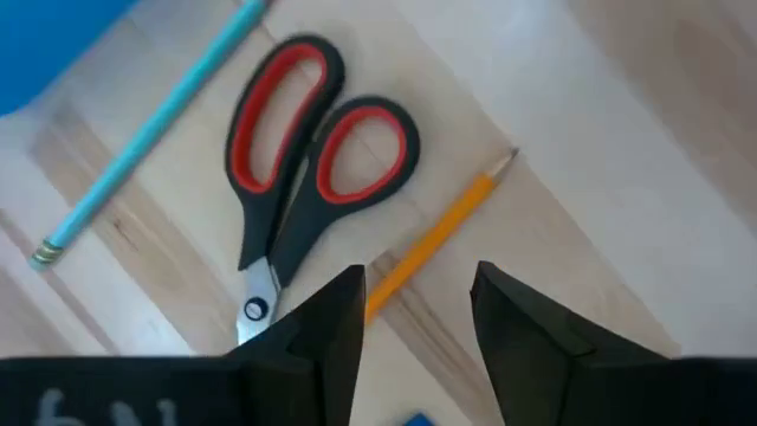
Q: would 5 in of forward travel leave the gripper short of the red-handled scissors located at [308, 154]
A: No
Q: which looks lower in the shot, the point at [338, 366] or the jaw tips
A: In the shot, the point at [338, 366] appears lower than the jaw tips.
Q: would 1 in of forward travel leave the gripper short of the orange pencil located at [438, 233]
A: Yes
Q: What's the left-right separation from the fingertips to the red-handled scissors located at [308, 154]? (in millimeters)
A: Approximately 40 mm to the left.
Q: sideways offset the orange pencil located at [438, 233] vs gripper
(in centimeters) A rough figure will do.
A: 1 cm to the right or so.
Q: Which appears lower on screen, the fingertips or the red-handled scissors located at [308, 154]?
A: The fingertips are lower in the shot.
